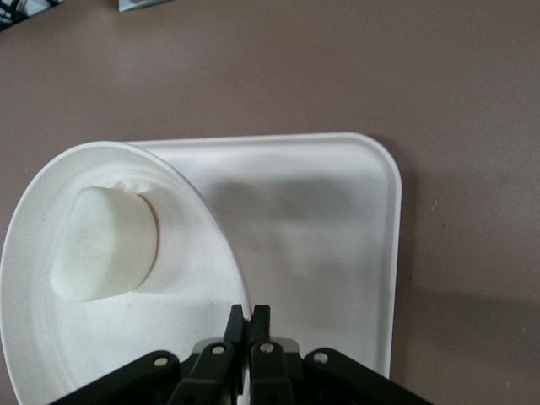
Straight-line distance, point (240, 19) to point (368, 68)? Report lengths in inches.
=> I'd say 4.4 in.
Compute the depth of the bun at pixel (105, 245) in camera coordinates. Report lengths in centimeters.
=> 16.6 cm from the camera.
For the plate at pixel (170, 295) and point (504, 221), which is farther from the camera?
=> The farther one is the plate at pixel (170, 295).
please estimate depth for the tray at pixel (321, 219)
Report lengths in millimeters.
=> Approximately 221 mm.
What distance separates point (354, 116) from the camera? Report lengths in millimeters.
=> Around 210 mm.
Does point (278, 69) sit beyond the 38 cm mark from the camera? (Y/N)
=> N.
